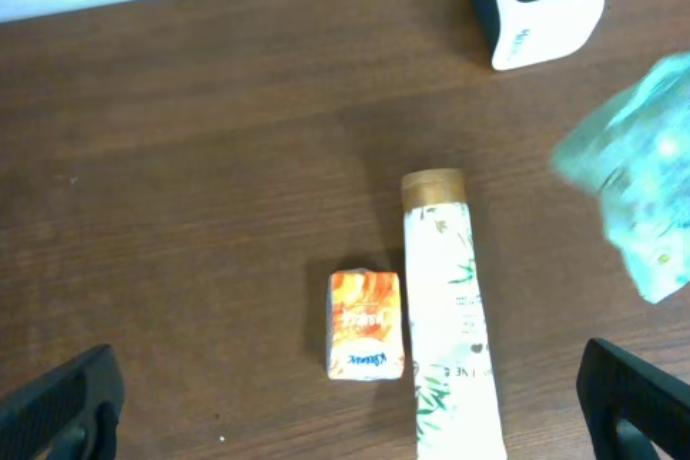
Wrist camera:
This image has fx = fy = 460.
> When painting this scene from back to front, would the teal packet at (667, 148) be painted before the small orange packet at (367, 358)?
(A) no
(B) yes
(A)
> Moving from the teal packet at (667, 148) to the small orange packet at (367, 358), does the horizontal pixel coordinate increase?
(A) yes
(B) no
(B)
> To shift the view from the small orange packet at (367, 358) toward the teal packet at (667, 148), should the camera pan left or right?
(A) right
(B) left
(A)
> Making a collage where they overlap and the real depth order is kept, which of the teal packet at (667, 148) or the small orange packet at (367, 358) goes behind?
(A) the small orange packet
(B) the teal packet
(A)
